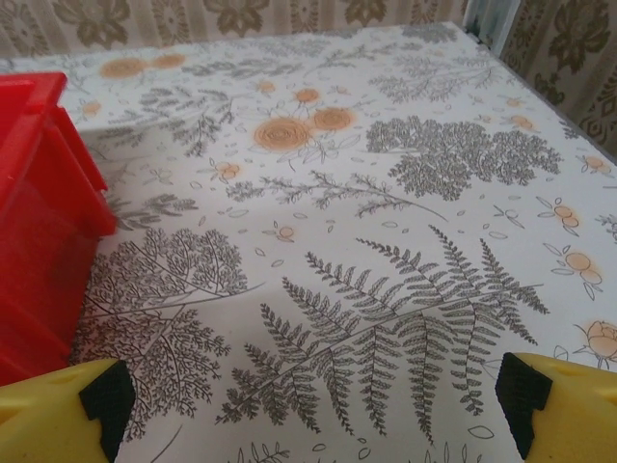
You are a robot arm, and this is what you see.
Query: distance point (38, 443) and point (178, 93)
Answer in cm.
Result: My estimate is 29 centimeters.
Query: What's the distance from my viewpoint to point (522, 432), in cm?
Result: 9 centimeters.
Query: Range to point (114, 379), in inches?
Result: The depth is 3 inches.
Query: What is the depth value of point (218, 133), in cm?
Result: About 27 centimeters.
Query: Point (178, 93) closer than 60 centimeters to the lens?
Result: yes
